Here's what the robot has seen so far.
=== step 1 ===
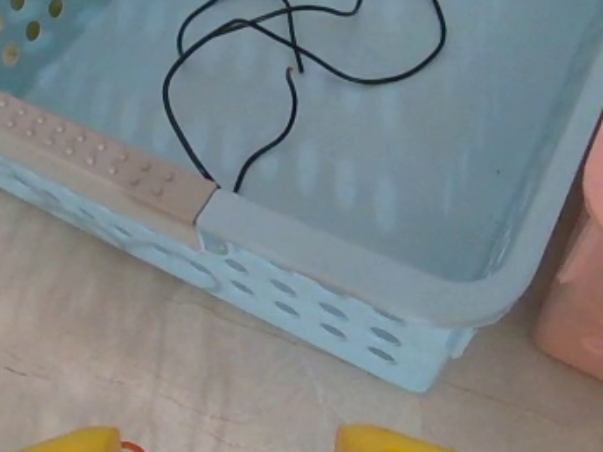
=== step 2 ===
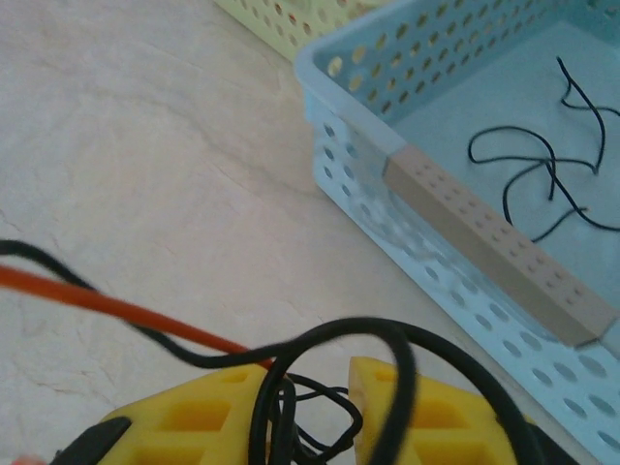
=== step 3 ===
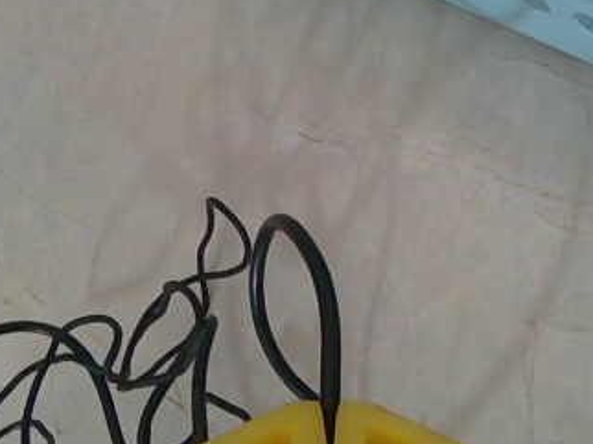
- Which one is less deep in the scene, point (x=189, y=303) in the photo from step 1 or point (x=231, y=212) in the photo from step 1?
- point (x=231, y=212) in the photo from step 1
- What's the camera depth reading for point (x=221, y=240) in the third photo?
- 20.5 cm
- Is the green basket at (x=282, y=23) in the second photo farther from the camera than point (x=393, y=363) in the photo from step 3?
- yep
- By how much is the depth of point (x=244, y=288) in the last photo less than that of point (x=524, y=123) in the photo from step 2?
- 5.6 cm
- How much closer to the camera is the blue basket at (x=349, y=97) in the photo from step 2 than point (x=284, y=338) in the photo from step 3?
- 4.4 cm
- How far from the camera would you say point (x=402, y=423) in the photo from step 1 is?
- 20.4 cm
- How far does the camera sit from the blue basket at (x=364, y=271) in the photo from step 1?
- 13.8 cm
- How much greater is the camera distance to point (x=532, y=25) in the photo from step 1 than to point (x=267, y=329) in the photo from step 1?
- 6.2 cm
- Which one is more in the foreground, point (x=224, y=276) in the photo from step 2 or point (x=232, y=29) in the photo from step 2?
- point (x=224, y=276) in the photo from step 2
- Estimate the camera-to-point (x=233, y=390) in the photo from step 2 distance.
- 7.3 cm
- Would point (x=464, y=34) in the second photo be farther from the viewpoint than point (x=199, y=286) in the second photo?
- yep
